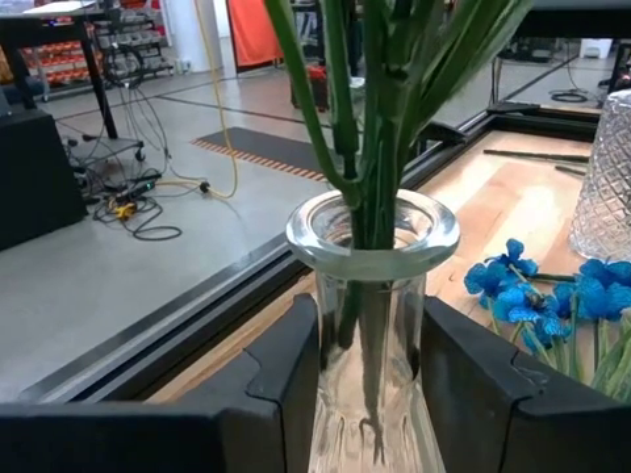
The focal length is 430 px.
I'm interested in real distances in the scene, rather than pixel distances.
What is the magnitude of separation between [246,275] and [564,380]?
0.25 meters

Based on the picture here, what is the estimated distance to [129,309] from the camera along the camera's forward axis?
173.6cm

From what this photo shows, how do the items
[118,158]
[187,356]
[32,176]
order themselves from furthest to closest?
[118,158], [32,176], [187,356]

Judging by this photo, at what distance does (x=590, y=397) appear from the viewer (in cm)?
5.8

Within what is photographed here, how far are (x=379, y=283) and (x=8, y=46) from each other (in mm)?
3148

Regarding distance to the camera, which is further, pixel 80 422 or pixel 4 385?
pixel 4 385

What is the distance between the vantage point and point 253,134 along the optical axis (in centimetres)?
359.3

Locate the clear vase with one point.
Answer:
(368, 315)

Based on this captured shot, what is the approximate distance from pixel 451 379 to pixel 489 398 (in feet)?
0.05

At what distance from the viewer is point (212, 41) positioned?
214.92 inches

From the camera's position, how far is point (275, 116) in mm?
3997

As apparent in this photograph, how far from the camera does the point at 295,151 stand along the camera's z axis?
317.3cm

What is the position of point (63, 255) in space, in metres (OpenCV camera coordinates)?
(-1.235, 0.094, 2.118)

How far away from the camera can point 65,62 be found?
3883 mm

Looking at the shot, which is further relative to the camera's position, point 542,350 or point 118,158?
point 118,158

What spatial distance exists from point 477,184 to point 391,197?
0.40 metres

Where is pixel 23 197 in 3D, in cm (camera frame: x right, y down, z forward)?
(-146.1, -19.4, 216.2)

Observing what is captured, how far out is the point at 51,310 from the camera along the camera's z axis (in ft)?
5.78
